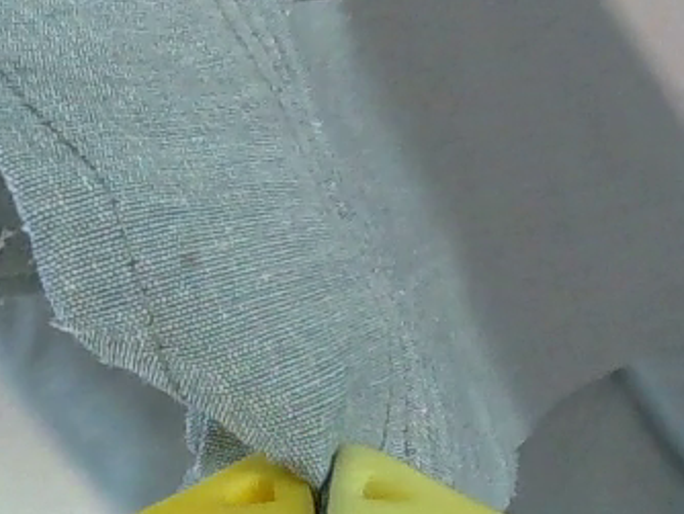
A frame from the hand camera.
pixel (562,414) depth estimate ... 35.1 centimeters
pixel (517,146) distance to camera ... 34.3 centimeters
more distant: pixel (105,142) or pixel (437,25) ... pixel (437,25)
